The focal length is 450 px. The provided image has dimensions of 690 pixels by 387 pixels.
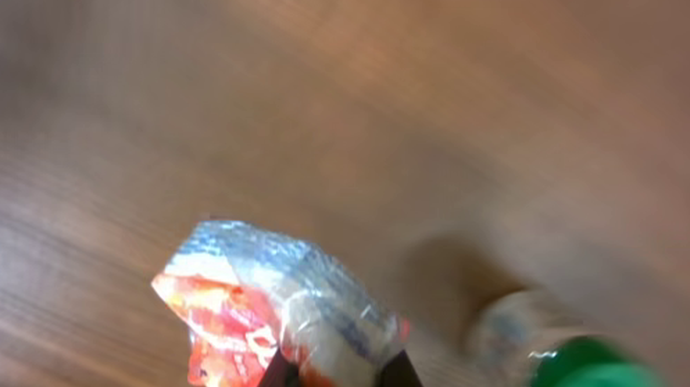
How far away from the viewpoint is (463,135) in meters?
0.274

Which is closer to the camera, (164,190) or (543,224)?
(164,190)

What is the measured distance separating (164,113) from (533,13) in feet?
0.714

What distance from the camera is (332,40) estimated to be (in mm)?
248

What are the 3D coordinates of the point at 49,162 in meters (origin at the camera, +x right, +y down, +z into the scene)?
(-0.154, -0.016, 0.233)

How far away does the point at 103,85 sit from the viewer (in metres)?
0.231

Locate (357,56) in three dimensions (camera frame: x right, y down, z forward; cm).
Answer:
(0.7, -7.6, 25.2)

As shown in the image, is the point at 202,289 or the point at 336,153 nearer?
the point at 202,289

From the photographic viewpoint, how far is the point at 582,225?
0.305 meters

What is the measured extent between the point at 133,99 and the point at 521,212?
24.0 cm

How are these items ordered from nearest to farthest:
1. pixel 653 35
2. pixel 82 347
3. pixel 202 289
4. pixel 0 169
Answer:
pixel 202 289, pixel 0 169, pixel 82 347, pixel 653 35

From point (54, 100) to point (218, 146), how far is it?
0.273ft

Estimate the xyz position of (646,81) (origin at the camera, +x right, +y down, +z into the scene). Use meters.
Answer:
(0.194, -0.072, 0.290)

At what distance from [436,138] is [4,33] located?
0.230m

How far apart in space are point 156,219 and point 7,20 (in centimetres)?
11.8

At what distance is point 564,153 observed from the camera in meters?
0.290

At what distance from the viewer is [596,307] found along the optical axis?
1.058 feet

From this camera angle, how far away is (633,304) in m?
0.329

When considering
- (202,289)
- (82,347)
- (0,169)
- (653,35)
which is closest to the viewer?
(202,289)

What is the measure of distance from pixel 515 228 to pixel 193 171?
0.669 ft

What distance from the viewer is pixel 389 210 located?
0.275 meters

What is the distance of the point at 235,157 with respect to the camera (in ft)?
0.824

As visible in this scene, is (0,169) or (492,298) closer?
(0,169)
